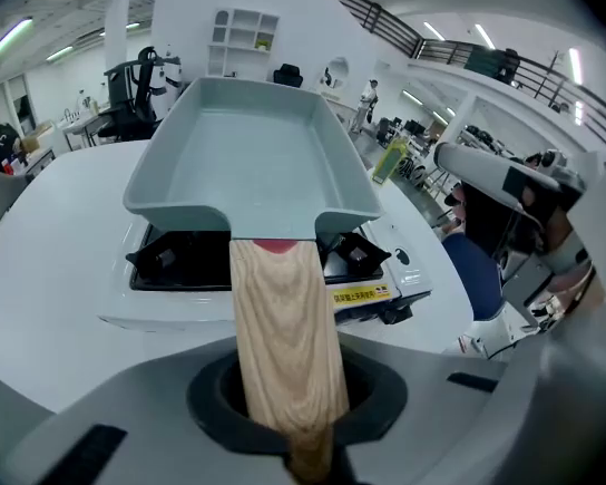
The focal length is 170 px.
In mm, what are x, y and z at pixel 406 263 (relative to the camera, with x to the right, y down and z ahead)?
(129, 26, 193)

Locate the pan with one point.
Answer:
(257,168)

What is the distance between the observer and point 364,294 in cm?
15.7

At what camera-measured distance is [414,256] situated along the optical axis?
0.680 ft

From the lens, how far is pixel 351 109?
2580 mm

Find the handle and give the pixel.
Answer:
(283, 325)

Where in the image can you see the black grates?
(183,256)

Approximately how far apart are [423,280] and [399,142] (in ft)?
1.292

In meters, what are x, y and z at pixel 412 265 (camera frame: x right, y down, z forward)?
(0.141, 0.030, 0.196)

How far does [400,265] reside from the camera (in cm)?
18.7

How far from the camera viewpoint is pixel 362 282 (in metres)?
0.163

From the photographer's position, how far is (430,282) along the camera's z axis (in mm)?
192

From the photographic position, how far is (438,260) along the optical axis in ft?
1.220

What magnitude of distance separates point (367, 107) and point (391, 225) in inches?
199.41

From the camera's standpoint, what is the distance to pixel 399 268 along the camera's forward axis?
0.184 meters
